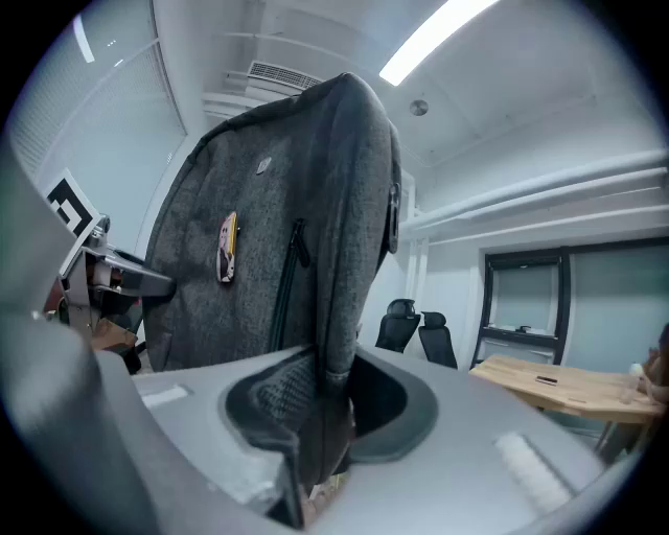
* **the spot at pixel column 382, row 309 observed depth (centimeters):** 221
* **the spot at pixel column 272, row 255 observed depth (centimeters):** 13
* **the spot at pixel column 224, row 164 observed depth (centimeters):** 16
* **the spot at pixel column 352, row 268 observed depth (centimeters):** 9
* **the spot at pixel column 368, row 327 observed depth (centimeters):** 210
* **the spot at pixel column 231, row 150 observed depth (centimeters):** 16
